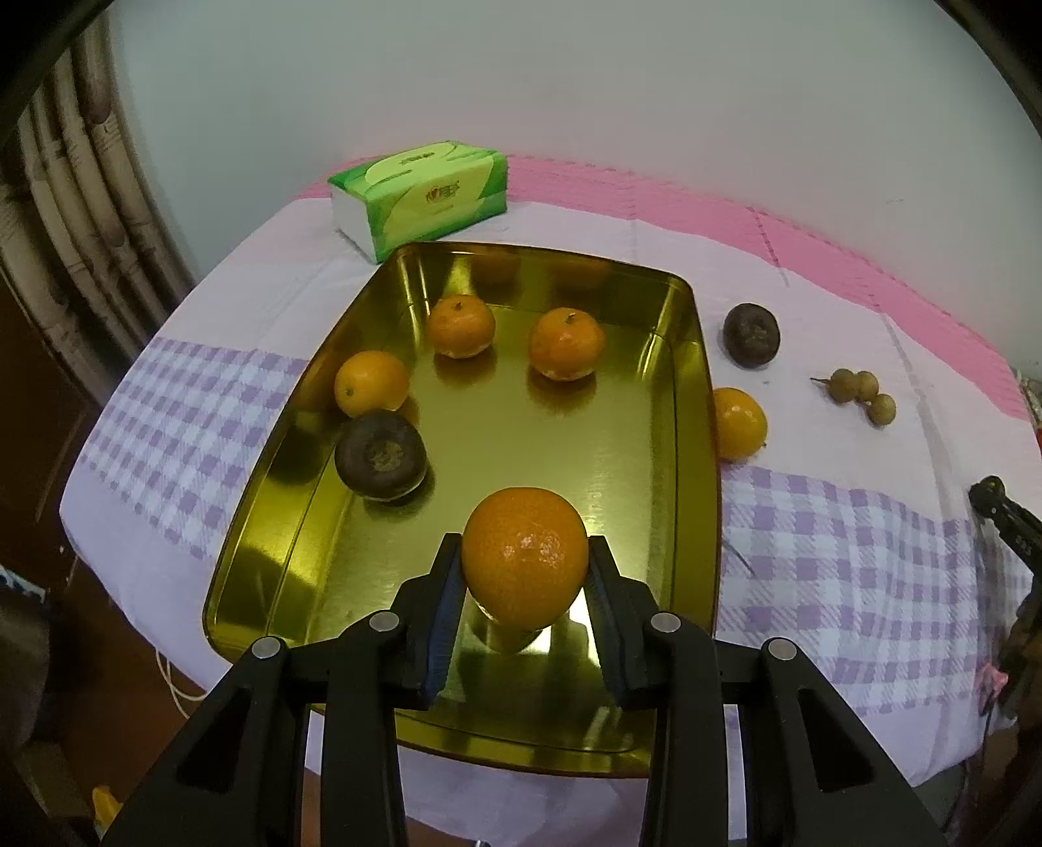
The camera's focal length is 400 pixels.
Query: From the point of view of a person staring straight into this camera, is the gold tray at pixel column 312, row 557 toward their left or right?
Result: Right
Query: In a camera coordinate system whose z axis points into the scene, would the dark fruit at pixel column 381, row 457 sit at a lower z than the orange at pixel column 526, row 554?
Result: No
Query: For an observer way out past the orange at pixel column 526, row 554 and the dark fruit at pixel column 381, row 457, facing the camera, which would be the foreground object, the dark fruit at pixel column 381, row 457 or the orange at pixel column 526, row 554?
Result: The dark fruit
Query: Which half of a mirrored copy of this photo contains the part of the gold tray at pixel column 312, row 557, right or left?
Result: Right
